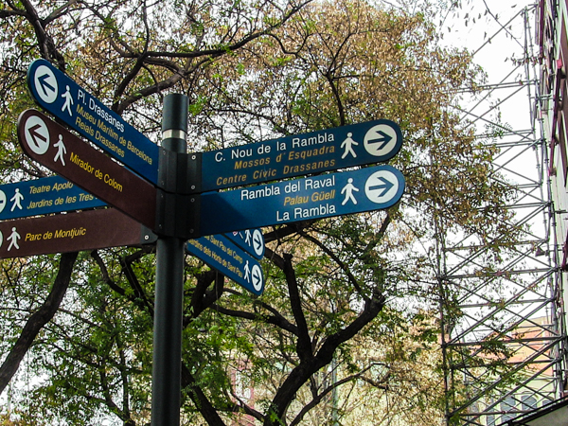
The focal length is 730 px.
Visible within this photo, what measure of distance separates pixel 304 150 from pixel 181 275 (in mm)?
992

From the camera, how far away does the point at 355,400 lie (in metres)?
22.9

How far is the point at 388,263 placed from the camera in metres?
11.8

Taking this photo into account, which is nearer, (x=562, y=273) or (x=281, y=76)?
(x=281, y=76)

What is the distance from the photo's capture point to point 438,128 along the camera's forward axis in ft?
38.7

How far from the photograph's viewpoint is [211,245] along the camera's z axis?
4292 millimetres

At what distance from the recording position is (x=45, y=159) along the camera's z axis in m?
3.30

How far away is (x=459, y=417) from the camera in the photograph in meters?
13.5

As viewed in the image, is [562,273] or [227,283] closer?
[227,283]

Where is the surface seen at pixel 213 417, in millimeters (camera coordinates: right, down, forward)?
(-1137, 3286, 11692)

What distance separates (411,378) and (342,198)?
13.7 m

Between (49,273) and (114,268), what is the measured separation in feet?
3.43

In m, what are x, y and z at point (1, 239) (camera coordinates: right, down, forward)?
(-1.72, 0.16, 4.38)

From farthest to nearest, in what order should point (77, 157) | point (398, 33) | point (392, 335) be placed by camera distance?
point (392, 335) → point (398, 33) → point (77, 157)

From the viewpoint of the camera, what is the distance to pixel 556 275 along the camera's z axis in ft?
56.7

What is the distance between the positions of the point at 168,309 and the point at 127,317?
29.1 ft

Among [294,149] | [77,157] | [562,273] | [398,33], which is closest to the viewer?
[77,157]

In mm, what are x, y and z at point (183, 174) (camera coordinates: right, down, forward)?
(-577, -220, 4149)

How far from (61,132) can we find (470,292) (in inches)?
492

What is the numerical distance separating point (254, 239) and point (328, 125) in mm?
6285

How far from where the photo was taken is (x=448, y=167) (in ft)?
37.6

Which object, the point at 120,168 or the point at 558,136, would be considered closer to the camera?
the point at 120,168

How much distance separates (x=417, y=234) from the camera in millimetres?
12273
